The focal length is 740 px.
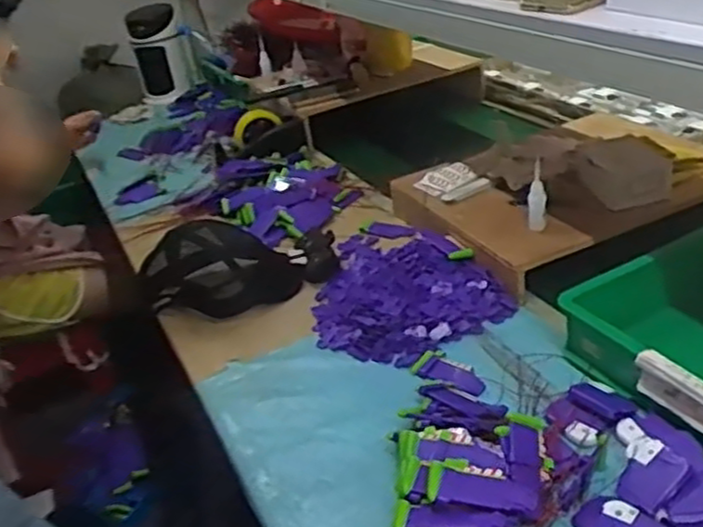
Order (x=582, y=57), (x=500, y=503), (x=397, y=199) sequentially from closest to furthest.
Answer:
(x=500, y=503)
(x=397, y=199)
(x=582, y=57)

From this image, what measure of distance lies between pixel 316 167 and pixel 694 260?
2.438 feet

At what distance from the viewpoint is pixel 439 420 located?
75.6 cm

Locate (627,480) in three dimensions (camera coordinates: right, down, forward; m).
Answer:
(0.254, 0.199, 0.682)

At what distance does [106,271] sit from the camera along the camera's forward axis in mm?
1803

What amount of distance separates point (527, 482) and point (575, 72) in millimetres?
1370

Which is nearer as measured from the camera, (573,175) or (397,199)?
(573,175)

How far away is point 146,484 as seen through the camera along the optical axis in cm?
144.6

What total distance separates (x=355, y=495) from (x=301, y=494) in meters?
0.055

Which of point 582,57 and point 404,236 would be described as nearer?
point 404,236

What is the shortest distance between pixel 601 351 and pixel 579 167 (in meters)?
0.357

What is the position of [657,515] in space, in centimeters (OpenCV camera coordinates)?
(26.6, 22.0, 64.6)

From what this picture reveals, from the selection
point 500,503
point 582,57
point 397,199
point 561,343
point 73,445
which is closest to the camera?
point 500,503

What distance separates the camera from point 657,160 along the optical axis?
0.989m

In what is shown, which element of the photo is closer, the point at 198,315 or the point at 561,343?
the point at 561,343

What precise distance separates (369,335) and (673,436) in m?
0.379

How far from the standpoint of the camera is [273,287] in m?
1.112

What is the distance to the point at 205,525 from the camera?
1.440 m

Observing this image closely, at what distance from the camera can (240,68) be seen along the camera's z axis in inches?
85.02

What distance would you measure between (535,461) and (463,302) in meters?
0.301

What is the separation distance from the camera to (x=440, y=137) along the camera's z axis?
5.437ft

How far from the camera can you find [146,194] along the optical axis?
5.438ft

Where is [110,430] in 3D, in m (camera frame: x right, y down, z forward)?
(-0.489, 0.341, 1.507)
